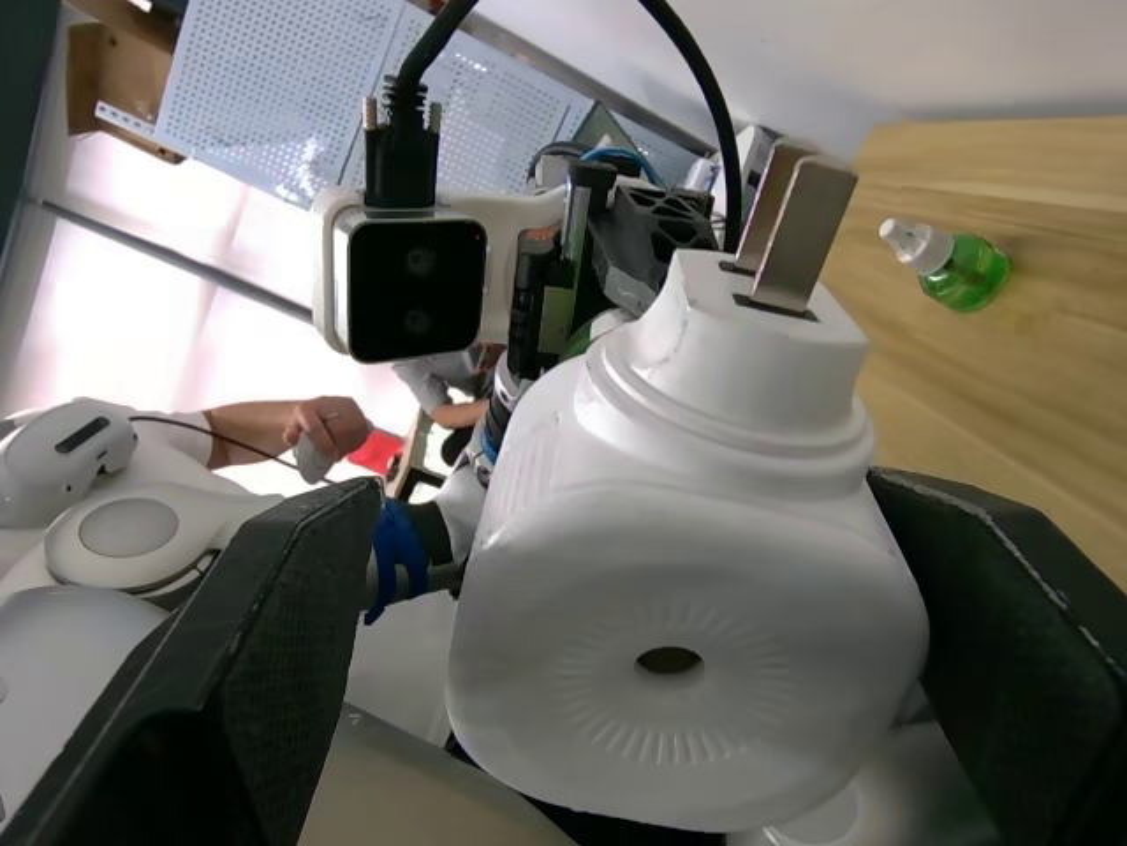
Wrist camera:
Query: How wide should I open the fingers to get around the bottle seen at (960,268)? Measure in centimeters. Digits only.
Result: 4
